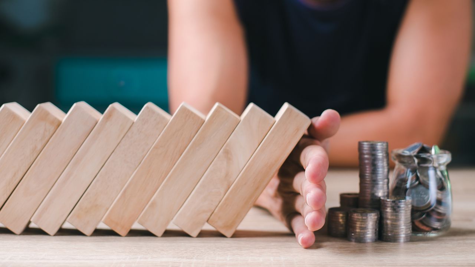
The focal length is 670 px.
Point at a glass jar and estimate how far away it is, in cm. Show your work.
Location: (424, 187)
Edge pixels: (413, 144), (436, 235)
Apparent size = √((436 − 413)² + (235 − 144)²) = 94 px
Actual size ≈ 7.7 cm
Distance from the camera = focal length × actual size ÷ apparent size = 670 × 7.7 ÷ 94 = 54.9 cm
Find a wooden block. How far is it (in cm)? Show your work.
Location: (259, 169)
Edge pixels: (217, 230), (299, 111)
Apparent size = √((299 − 217)² + (230 − 111)²) = 145 px
Actual size ≈ 11.8 cm
Distance from the camera = focal length × actual size ÷ apparent size = 670 × 11.8 ÷ 145 = 54.5 cm
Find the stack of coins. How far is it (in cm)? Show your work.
Location: (373, 172)
Edge pixels: (372, 207), (374, 141)
Apparent size = √((374 − 372)² + (207 − 141)²) = 66 px
Actual size ≈ 5.5 cm
Distance from the camera = focal length × actual size ÷ apparent size = 670 × 5.5 ÷ 66 = 55.8 cm
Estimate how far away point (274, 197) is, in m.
0.614
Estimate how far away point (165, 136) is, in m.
0.547
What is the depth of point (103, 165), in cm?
55.2
